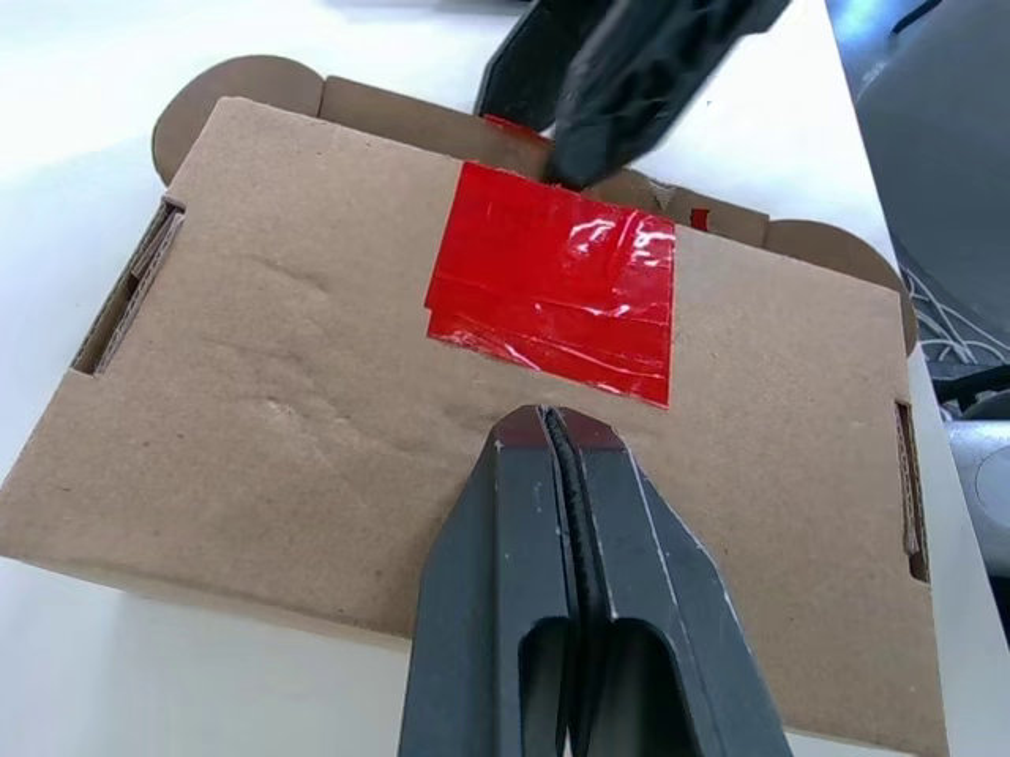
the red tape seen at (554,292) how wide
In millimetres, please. 46 mm
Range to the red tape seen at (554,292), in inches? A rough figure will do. 5 in
